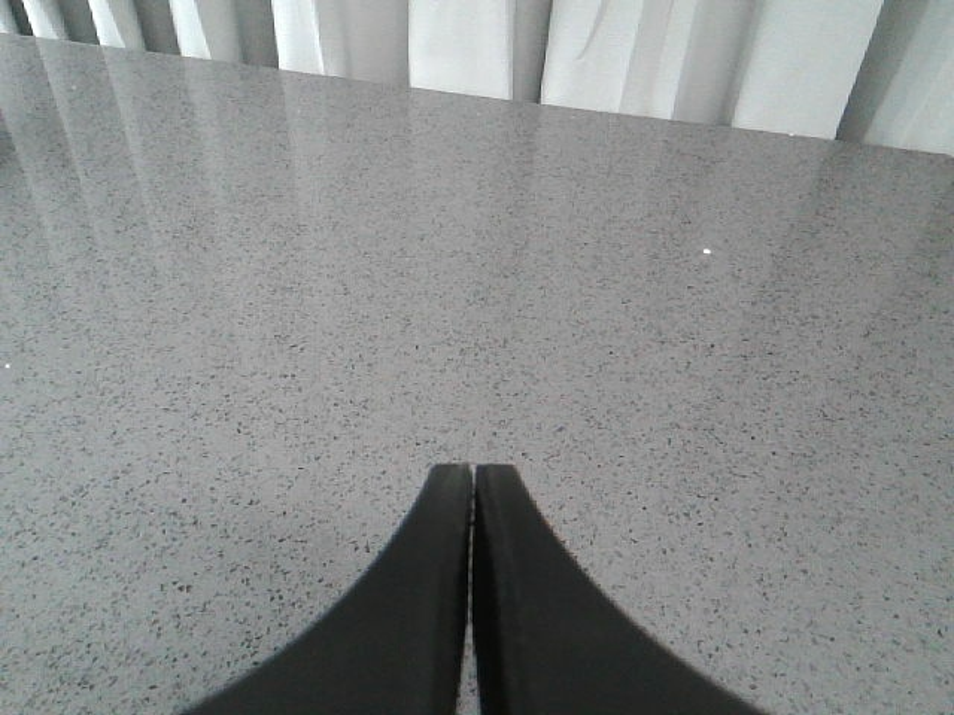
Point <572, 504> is 0 millimetres above the floor.
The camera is 322 millimetres above the floor.
